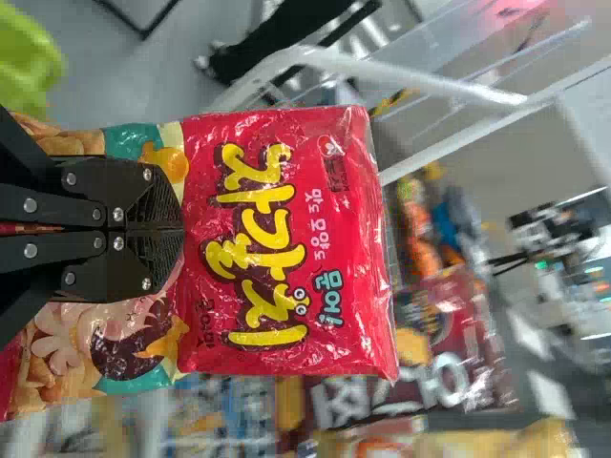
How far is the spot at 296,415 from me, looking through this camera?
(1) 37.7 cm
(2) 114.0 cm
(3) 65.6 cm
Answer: 1
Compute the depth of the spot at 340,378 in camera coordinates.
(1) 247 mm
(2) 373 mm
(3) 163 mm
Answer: 2
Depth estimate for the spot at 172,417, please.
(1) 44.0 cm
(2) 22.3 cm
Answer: 1
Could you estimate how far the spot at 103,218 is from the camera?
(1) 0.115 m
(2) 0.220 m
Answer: 1
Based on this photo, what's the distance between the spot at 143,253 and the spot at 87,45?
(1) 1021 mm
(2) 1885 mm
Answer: 2
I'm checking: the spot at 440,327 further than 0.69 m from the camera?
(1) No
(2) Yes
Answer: 1
